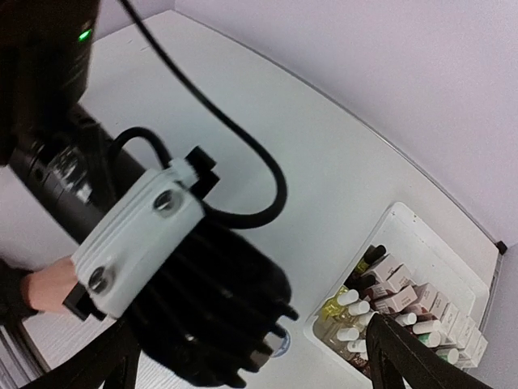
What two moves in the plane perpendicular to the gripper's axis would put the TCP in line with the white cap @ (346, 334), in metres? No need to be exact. The alignment correction needed for the white cap @ (346, 334) in the tool frame is 0.11 m to the right and 0.18 m down.
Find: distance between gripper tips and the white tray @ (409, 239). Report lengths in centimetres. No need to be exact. 43 cm from the fingertips.
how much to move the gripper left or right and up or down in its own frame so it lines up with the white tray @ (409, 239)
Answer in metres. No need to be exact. The gripper should go 0.27 m to the right and 0.17 m down.
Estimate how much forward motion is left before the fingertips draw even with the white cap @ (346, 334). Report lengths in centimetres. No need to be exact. That'd be 12 cm.
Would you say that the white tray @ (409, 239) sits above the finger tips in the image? Yes.
